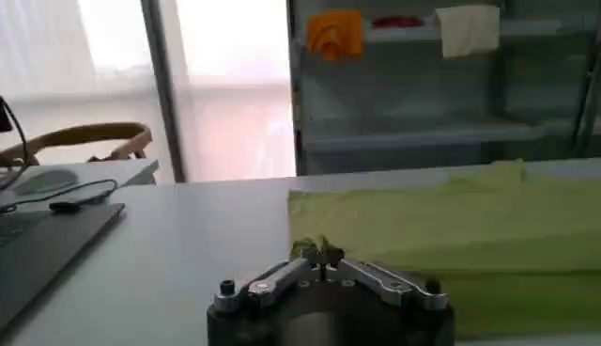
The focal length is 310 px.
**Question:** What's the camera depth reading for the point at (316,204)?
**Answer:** 46.8 centimetres.

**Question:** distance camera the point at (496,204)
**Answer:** 43.7 centimetres.

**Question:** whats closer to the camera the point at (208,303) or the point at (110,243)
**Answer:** The point at (208,303).

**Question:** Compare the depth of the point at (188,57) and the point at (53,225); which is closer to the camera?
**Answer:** The point at (53,225).

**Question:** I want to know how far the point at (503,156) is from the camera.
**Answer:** 144.3 centimetres.

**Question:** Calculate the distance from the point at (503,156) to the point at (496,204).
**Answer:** 121.8 centimetres.

